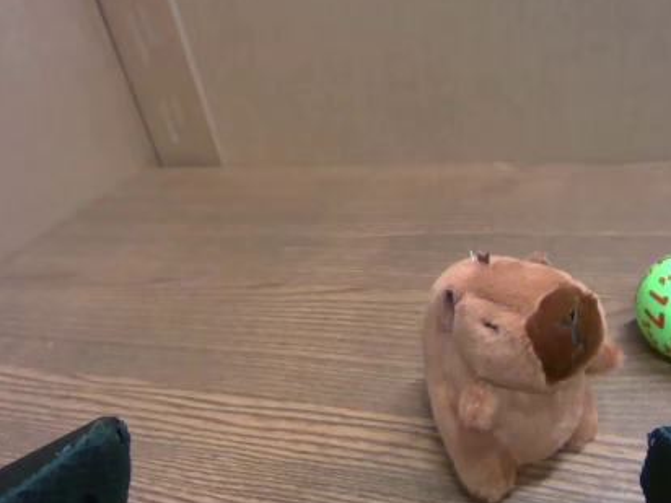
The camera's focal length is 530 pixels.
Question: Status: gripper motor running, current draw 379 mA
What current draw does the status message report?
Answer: 379 mA

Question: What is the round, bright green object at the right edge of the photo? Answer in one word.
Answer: Ball

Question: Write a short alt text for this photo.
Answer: Plush toy and ball on a wood-grain surface

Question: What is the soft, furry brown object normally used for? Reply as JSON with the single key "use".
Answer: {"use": "playing or cuddling"}

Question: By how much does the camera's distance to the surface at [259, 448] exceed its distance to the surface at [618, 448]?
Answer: 0.048 m

